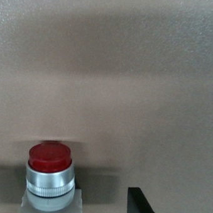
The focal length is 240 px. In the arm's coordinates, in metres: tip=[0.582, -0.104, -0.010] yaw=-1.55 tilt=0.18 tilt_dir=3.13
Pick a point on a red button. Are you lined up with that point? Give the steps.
Red button: pixel (49, 189)
Spot straight below the gripper: (56, 200)
Offset right in the image: about 0.000 m
Offset up in the image: about 0.028 m
Image right, in the arm's axes = (cos(yaw), sin(yaw)) = (cos(-1.55), sin(-1.55)) = (0.021, -1.000)
Image up, in the arm's axes = (-sin(yaw), cos(yaw)) = (1.000, 0.021)
Move = offset right * image right + offset up * image up = 0.000 * (0.021, -1.000) + 0.028 * (1.000, 0.021) = (0.028, 0.001) m
Target = tip + move = (0.582, -0.104) + (0.028, 0.001) = (0.610, -0.103) m
Distance to move = sqrt(0.028^2 + 0.001^2) = 0.028 m
Lined up (within 0.02 m)? 0.028 >= 0.02, so no
